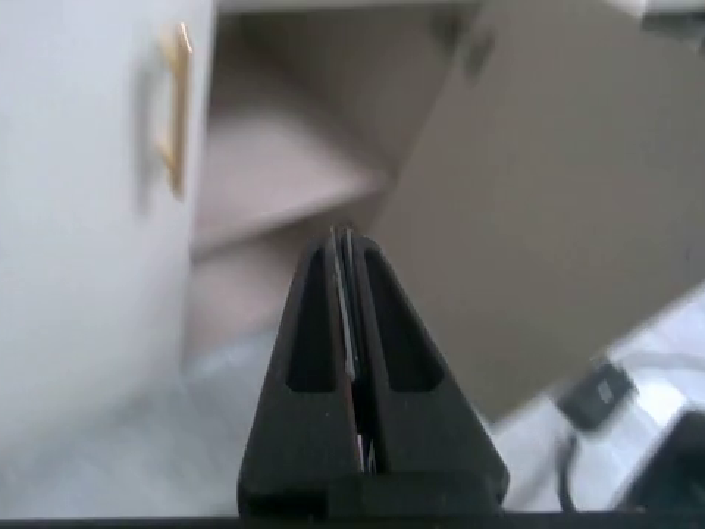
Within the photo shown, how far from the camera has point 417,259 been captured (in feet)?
2.687

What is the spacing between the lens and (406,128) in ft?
2.424

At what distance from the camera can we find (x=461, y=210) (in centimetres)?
72.7

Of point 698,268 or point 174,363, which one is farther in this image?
point 174,363

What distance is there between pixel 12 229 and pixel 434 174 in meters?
0.550

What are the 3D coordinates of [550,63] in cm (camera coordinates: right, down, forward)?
(22.3, -22.9, 57.3)

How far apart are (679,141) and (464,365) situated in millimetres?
470

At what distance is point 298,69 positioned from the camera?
865mm

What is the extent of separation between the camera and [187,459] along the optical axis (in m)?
0.782

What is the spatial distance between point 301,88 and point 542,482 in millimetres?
956

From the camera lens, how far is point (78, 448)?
72.6 cm

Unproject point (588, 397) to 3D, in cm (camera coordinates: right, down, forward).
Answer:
(54.0, 30.8, 116.0)

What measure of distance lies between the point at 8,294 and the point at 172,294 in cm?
20.3

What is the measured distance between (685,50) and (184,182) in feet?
1.635

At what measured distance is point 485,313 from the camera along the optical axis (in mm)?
779

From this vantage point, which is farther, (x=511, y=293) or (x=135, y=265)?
(x=511, y=293)

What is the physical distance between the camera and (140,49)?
0.320 m

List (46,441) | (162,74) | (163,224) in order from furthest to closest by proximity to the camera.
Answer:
1. (46,441)
2. (163,224)
3. (162,74)

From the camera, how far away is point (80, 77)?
0.304 m

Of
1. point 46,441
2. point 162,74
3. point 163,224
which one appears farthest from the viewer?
point 46,441

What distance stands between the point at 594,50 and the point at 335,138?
15.41 inches

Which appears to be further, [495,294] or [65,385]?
[495,294]

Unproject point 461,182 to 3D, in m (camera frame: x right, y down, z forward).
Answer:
(0.154, -0.117, 0.708)
